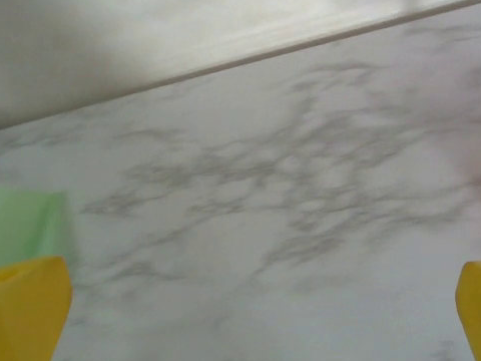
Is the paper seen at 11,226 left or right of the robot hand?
Left!
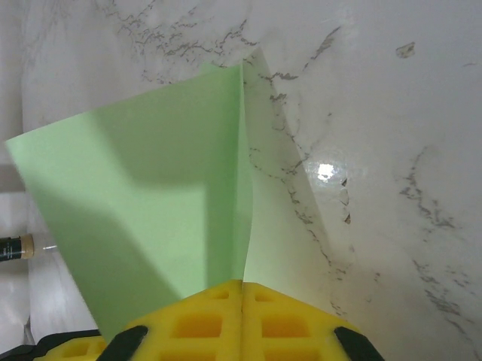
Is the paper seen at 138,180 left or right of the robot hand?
Left!
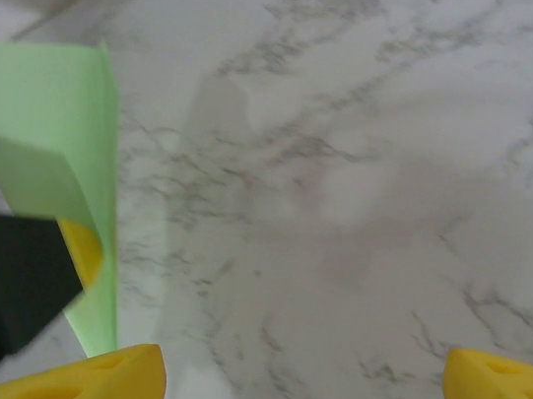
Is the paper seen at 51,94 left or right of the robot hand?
Left!
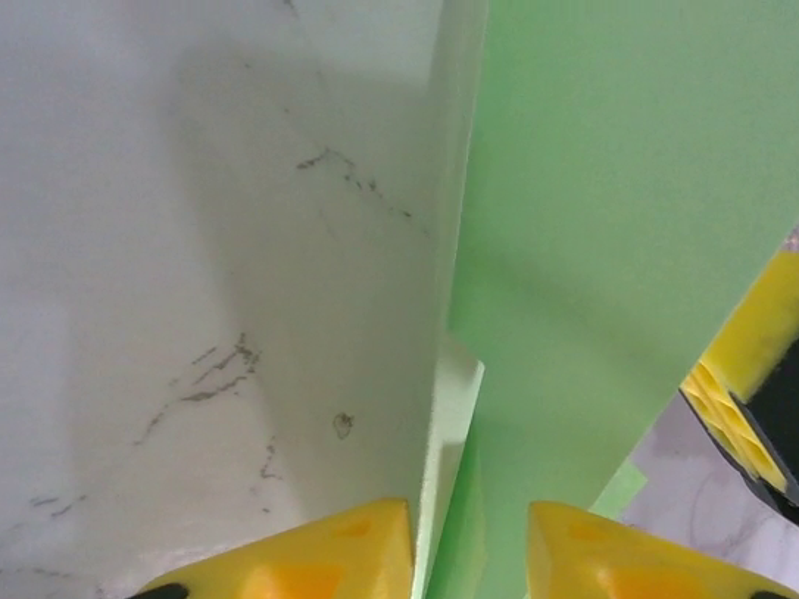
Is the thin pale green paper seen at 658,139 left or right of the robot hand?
Right!
